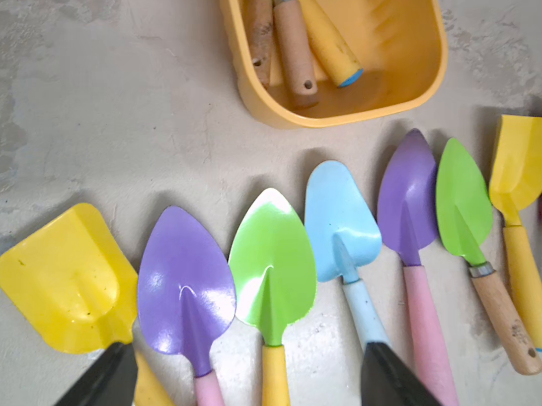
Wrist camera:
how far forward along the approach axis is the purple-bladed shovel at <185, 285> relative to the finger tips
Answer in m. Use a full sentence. The forward offset of the purple-bladed shovel at <185, 285> from the gripper's fingertips along the approach axis is 0.118 m.
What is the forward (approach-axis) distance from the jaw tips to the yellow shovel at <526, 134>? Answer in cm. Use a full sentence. Depth-wise, along the approach, the yellow shovel at <526, 134> lies in front of the fingers by 23.8 cm.
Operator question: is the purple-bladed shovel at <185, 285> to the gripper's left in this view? Yes
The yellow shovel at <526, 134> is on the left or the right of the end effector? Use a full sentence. From the hand's current position, the yellow shovel at <526, 134> is to the right.
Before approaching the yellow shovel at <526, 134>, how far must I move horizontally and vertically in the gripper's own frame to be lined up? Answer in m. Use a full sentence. To line the gripper up with the yellow shovel at <526, 134> in its own frame, it should move 0.266 m right and 0.028 m down.
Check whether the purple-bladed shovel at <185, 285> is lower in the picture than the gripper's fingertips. No.
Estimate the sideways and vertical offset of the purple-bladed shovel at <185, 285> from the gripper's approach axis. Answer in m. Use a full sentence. The sideways and vertical offset from the gripper's axis to the purple-bladed shovel at <185, 285> is 0.047 m left and 0.091 m down.
